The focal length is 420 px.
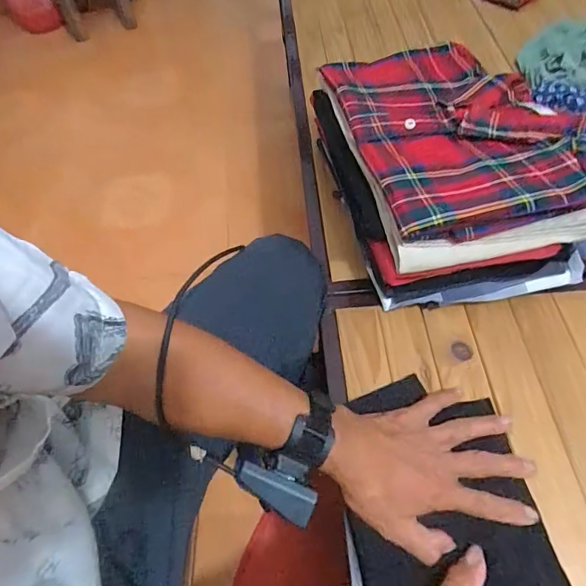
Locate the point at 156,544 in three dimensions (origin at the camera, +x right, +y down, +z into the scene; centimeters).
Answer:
(-12.2, 22.1, 39.0)

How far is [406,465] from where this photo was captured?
38.8 cm

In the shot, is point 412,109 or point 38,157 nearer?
point 412,109

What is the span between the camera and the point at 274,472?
0.374 m

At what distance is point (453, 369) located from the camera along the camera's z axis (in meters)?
0.484

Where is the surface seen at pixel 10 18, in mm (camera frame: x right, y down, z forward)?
(-1200, -1168, 1626)

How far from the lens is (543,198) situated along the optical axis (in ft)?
1.334

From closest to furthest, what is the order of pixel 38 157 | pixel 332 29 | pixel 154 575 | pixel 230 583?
pixel 154 575, pixel 230 583, pixel 332 29, pixel 38 157

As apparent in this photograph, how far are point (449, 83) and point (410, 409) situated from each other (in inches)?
16.17

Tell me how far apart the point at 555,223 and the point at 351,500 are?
1.096 ft

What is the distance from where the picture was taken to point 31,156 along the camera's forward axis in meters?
1.552

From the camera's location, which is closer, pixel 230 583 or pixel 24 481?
pixel 24 481

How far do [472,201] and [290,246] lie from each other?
0.200m

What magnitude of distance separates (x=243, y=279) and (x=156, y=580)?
0.952 ft

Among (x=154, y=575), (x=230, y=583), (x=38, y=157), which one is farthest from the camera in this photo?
(x=38, y=157)

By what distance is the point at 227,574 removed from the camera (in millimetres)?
730

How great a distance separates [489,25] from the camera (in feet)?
2.873

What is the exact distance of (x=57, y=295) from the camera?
0.269m

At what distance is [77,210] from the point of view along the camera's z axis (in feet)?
5.076

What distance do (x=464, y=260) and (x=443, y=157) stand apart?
114 mm

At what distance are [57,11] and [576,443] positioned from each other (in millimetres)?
2092

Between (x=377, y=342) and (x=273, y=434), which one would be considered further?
(x=377, y=342)

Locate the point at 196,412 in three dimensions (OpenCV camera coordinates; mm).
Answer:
(-79, 95, 349)
